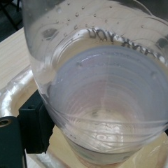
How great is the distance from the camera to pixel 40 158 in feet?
0.404

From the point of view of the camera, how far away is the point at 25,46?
1.355 feet

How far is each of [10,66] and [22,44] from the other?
0.258 feet

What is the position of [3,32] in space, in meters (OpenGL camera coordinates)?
(-0.734, 0.473, -1.443)

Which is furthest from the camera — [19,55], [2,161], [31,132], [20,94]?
[19,55]

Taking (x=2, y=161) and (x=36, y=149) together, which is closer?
(x=2, y=161)

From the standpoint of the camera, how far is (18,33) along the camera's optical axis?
17.48 inches

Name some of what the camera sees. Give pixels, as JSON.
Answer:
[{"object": "bottle", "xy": [110, 87]}]

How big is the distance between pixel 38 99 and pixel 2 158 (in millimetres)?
34

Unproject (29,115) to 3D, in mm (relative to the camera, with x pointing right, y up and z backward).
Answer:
(-25, -14, -70)

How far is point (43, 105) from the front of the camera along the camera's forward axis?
0.079 m

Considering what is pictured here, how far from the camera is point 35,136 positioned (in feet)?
0.239

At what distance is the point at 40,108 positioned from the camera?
74mm

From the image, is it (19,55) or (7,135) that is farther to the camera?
(19,55)

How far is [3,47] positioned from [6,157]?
42.9cm

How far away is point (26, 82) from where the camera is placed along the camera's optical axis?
0.530 feet

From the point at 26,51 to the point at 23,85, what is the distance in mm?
271

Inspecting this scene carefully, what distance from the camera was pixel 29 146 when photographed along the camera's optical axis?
74 mm
